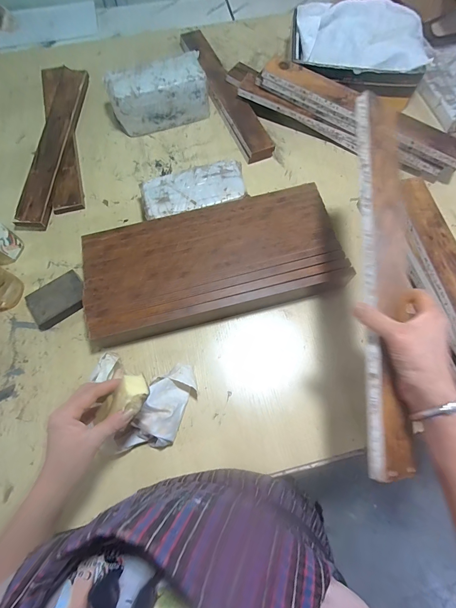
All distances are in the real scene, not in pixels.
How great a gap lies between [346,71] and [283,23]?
38.9cm

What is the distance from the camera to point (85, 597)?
0.211 m

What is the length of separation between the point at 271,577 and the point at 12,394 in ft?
1.641

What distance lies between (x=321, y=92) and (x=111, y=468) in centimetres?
83.5

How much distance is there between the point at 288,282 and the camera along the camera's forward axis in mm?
520

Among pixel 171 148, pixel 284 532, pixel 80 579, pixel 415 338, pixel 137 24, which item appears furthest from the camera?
pixel 137 24

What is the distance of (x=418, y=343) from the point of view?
0.290 meters

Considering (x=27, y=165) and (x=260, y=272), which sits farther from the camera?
(x=27, y=165)

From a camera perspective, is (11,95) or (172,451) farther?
(11,95)

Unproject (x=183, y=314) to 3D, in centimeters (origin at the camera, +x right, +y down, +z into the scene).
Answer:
(-7.5, 1.7, 49.5)

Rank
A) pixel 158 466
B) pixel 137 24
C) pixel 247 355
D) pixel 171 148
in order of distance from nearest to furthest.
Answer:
pixel 158 466 < pixel 247 355 < pixel 171 148 < pixel 137 24

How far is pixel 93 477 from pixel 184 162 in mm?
650

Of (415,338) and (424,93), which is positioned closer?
(415,338)

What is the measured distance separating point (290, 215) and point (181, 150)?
33.5 cm

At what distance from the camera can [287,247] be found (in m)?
0.541

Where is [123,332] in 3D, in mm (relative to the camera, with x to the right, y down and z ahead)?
(-172, 47, 481)

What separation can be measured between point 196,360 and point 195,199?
31.1 centimetres

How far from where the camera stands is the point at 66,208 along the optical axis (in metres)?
0.621

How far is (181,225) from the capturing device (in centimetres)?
55.2

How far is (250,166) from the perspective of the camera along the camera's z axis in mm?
675

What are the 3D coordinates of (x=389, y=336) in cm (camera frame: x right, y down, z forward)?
(16.5, 3.3, 30.1)

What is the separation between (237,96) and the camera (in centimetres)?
71.8

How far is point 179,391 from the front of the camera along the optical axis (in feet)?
1.613
